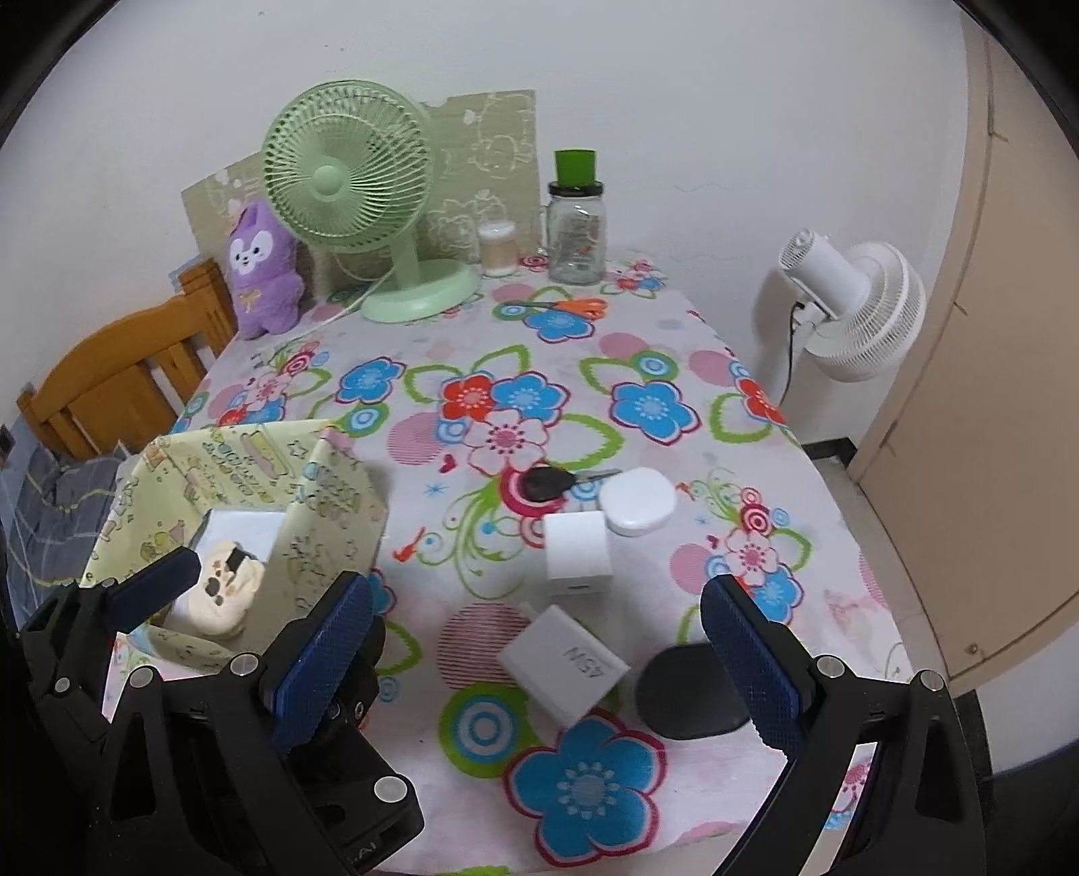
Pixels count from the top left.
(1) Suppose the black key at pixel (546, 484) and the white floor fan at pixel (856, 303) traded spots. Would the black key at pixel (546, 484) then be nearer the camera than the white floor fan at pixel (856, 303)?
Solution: no
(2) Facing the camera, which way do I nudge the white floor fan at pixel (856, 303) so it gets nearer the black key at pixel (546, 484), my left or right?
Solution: right
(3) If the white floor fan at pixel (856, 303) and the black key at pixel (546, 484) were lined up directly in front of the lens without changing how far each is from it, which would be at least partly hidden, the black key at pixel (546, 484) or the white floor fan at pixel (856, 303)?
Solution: the white floor fan
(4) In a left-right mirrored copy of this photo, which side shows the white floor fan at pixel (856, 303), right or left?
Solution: left
